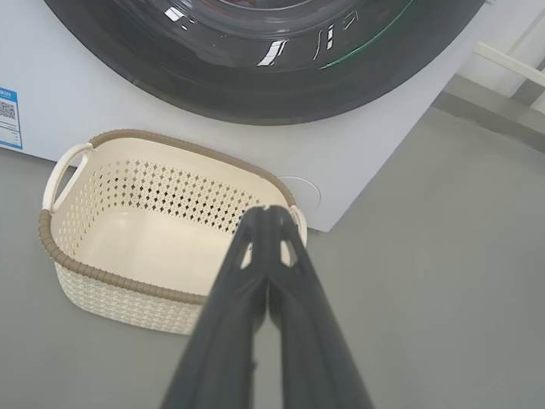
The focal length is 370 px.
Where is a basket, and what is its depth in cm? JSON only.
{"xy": [140, 221], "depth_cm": 56.1}
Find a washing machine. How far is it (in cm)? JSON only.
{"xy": [244, 18], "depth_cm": 43.2}
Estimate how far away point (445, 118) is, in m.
1.24
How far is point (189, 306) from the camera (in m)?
0.39
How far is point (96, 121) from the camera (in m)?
0.50
